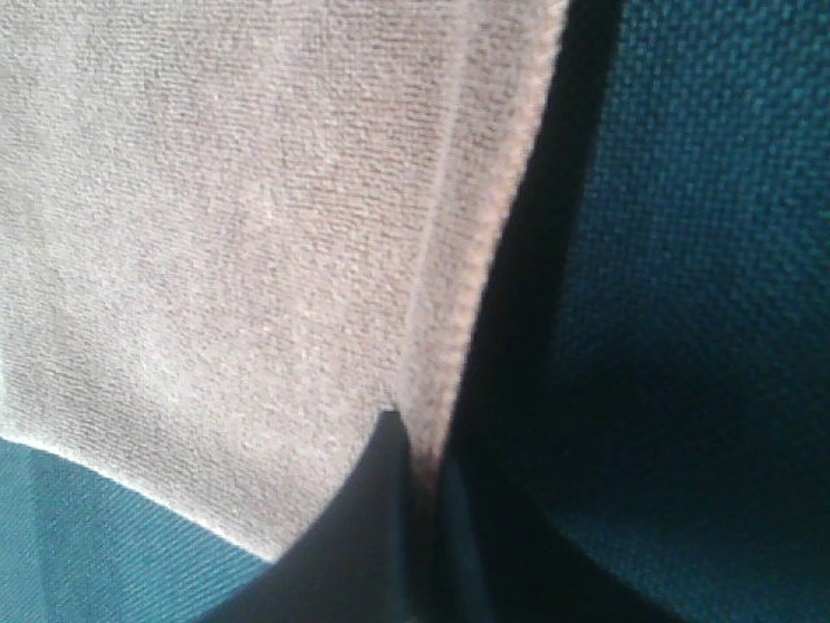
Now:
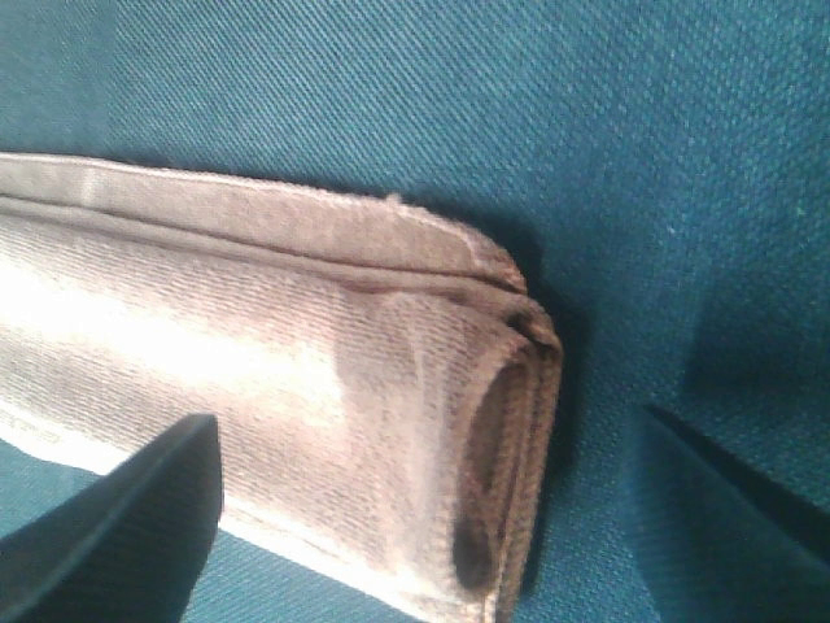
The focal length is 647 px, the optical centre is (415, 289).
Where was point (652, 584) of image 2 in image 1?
on the gripper
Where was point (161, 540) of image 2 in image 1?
on the gripper
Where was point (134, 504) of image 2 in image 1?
on the gripper
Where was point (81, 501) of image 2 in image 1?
on the gripper
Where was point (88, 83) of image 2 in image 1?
out of view
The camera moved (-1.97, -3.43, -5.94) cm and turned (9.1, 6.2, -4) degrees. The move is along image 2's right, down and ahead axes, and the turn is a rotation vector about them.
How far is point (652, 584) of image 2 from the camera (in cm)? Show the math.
Match in image 1: it moves with the camera, so can't triangulate
Depth by eye ~ 10.8 cm
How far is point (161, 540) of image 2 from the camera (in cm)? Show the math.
Match in image 1: it moves with the camera, so can't triangulate
Depth by eye ~ 9.4 cm
